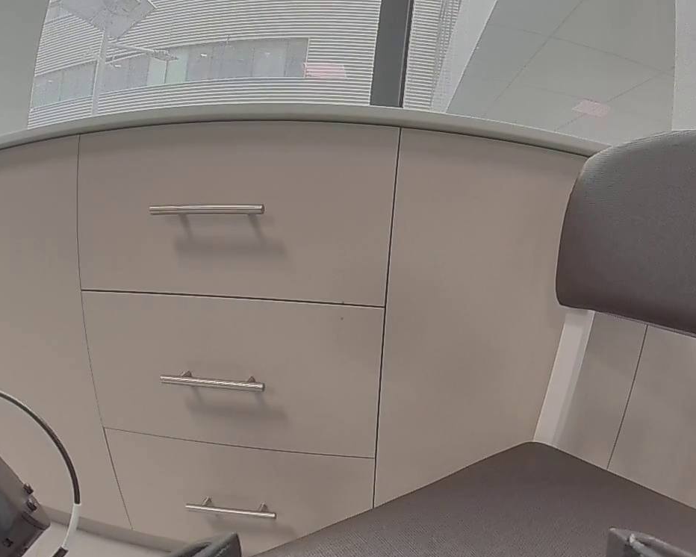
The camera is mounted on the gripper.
Q: Please verify whether the lens is less than 100 cm from point (x=365, y=502).
A: Yes
Q: Judge whether point (x=581, y=335) lies more than 20 cm away from the camera.
A: Yes
Q: Distance between point (x=623, y=409) and point (x=581, y=335) please
A: 21.0 cm
Q: Distance of point (x=459, y=168) from the lens?
A: 45.0 cm
Q: Depth comparison between point (x=440, y=45) and point (x=623, y=409): which is farther?
A: Point (x=440, y=45)
